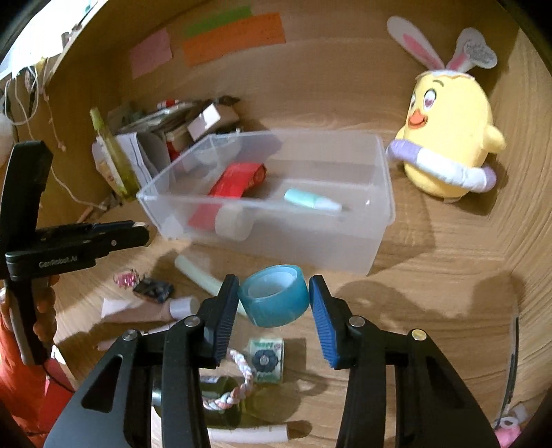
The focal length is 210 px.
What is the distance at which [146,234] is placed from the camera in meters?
0.179

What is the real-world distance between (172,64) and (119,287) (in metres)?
0.442

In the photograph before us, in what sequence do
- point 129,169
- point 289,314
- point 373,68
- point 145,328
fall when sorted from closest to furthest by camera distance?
point 289,314 → point 145,328 → point 373,68 → point 129,169

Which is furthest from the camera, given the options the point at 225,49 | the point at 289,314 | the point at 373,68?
the point at 225,49

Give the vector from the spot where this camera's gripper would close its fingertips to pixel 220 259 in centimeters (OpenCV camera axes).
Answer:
(-5.7, -0.3, 9.7)

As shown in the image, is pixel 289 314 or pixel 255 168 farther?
pixel 255 168

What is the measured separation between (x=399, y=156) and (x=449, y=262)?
0.137m

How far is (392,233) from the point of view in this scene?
20.8 centimetres

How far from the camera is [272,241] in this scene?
19.0 cm

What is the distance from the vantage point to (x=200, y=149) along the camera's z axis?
0.297 m

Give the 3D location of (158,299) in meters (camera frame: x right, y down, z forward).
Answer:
(-0.113, 0.070, 0.183)

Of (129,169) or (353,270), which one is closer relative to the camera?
(353,270)

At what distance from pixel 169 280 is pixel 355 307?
19.3 cm

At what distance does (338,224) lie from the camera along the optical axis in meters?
0.144

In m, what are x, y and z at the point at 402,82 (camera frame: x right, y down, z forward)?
(0.211, -0.238, 0.235)

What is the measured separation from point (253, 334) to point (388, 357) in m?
0.122

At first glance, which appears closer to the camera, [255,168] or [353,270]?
[353,270]

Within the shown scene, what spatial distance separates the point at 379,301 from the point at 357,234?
0.219ft

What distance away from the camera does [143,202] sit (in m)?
0.216

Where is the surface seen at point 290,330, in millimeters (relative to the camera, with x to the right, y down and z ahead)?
(15, 82, 158)

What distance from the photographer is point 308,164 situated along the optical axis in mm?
289

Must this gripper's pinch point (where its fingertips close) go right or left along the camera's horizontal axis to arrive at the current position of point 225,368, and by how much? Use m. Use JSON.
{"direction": "left", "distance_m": 0.038}

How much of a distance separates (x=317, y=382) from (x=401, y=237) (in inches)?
6.61

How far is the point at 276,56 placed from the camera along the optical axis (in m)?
0.276

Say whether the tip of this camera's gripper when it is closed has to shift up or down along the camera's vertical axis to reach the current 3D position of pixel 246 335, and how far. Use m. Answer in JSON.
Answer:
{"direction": "down", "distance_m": 0.051}

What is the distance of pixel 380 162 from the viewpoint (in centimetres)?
19.7

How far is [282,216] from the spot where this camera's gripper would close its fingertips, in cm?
5.5
